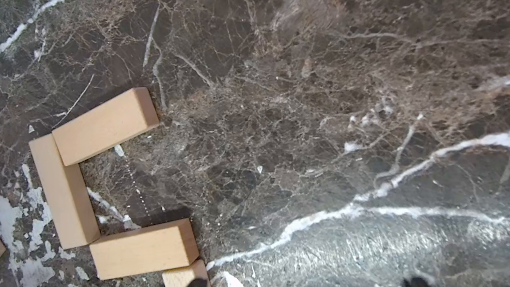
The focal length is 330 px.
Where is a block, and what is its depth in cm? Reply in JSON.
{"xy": [125, 116], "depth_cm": 24.0}
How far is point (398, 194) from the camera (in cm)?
20.7
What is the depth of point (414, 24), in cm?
19.2
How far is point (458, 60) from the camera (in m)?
0.188
